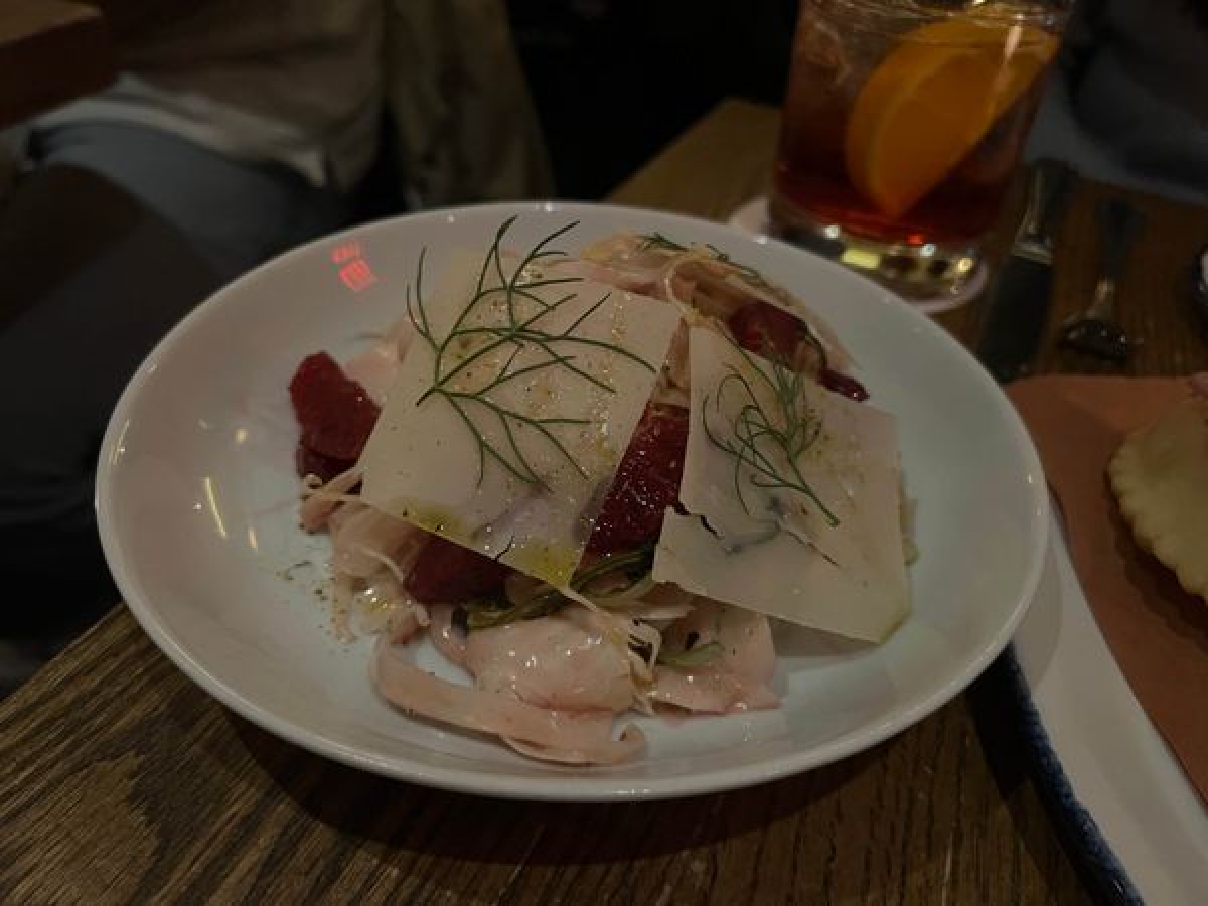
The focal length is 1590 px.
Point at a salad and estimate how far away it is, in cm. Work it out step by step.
Location: (598, 492)
Edges: (303, 480), (900, 492)
Size in the image = sqrt((900 - 303)^2 + (492 - 480)^2) = 597 px
Actual size: about 14.0 cm
Depth = focal length * actual size / size in the image = 1590 * 14.0 / 597 = 37.3 cm
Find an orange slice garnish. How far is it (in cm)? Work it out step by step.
Location: (937, 103)
Edges: (854, 184), (1023, 25)
Size in the image = sqrt((1023 - 854)^2 + (184 - 25)^2) = 232 px
Actual size: about 7.0 cm
Depth = focal length * actual size / size in the image = 1590 * 7.0 / 232 = 48.0 cm
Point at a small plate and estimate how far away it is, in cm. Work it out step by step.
Location: (266, 564)
Edges: (97, 492), (1039, 556)
Size in the image = sqrt((1039 - 97)^2 + (556 - 492)^2) = 944 px
Actual size: about 22.7 cm
Depth = focal length * actual size / size in the image = 1590 * 22.7 / 944 = 38.2 cm
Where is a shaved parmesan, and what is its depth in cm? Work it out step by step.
Location: (514, 411)
Edges: (437, 532), (594, 282)
Size in the image = sqrt((594 - 437)^2 + (532 - 282)^2) = 295 px
Actual size: about 6.8 cm
Depth = focal length * actual size / size in the image = 1590 * 6.8 / 295 = 36.7 cm
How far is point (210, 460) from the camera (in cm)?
40.0
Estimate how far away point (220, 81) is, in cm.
63.3
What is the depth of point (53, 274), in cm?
55.2
